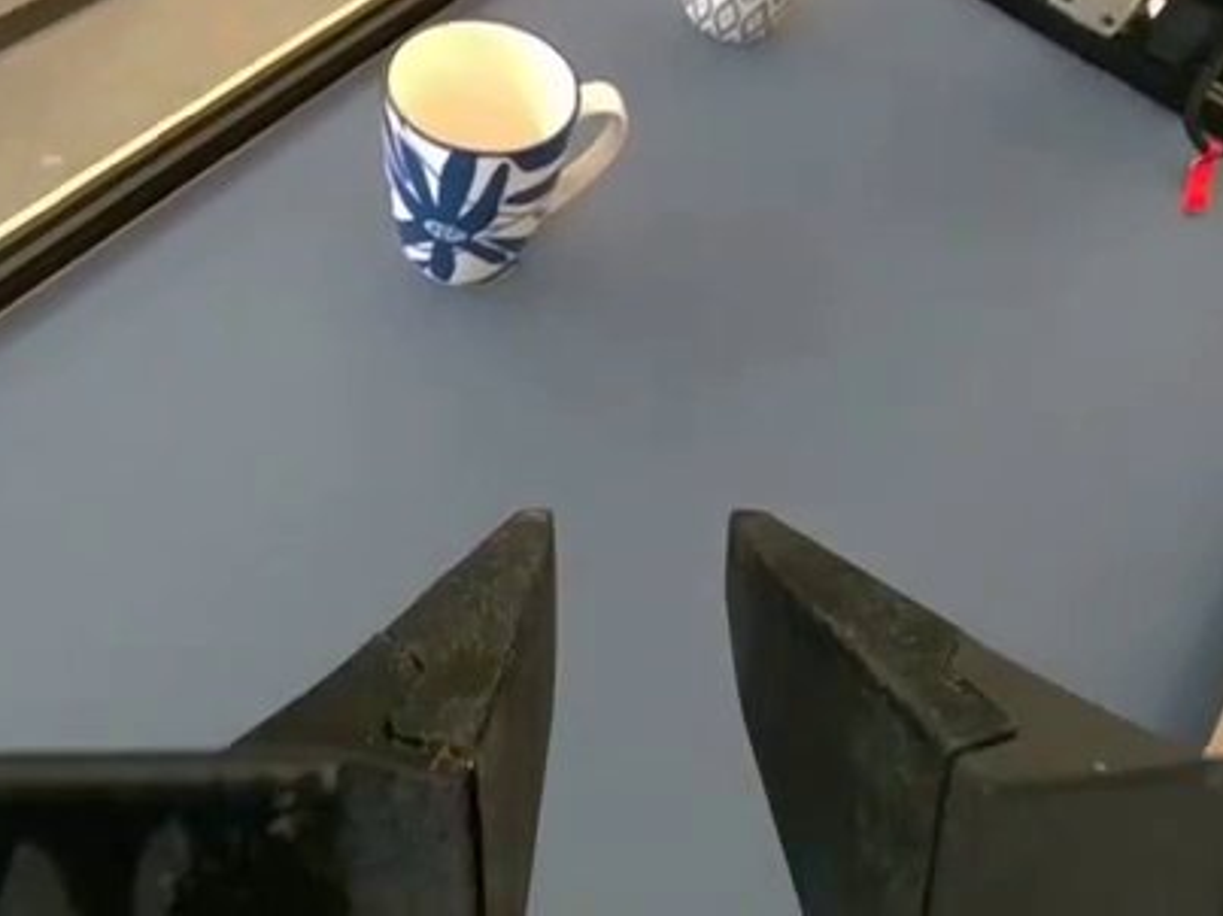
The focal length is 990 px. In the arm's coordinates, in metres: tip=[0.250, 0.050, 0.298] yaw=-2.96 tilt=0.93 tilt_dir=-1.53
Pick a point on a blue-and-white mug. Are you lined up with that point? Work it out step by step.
Blue-and-white mug: at (471, 144)
Where the gripper would land if it went straight down: (439, 869)
Gap right in the image ≈ -0.011 m (measured parallel to the ground, though from here the point appears right of the landing spot)
Gap up in the image ≈ 0.279 m
Image right, in the arm's axes = (cos(yaw), sin(yaw)) = (cos(-2.96), sin(-2.96)) = (-0.984, -0.181)
Image up, in the arm's axes = (-sin(yaw), cos(yaw)) = (0.181, -0.984)
Move = gap right · image right + gap up · image up = -0.011 · (-0.984, -0.181) + 0.279 · (0.181, -0.984) = (0.061, -0.273) m
New position = tip + move = (0.250, 0.050) + (0.061, -0.273) = (0.311, -0.223) m
Distance to move = √(0.061² + (-0.273)²) = 0.280 m
Lined up (within 0.02 m)? 0.280 ≥ 0.02, so no
